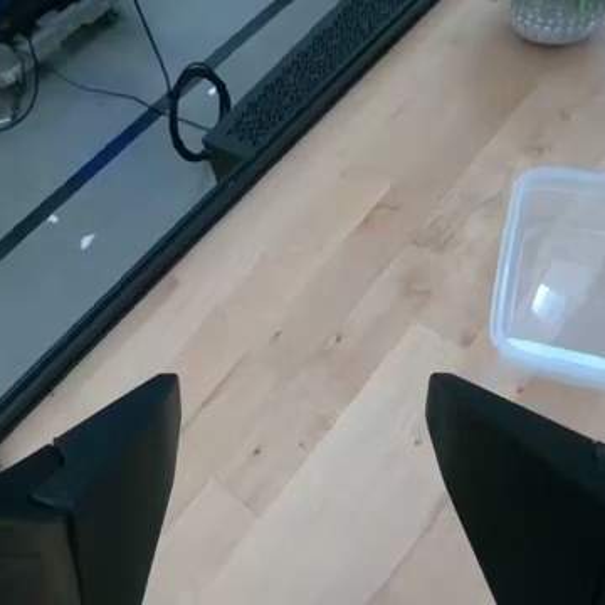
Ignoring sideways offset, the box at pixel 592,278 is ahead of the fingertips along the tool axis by 31.6 centimetres.
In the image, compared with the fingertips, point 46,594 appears lower.
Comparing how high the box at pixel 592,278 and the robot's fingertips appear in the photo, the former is higher.
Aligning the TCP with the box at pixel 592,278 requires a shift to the right.
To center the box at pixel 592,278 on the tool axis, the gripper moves 25.3 centimetres right and 6.9 centimetres down.
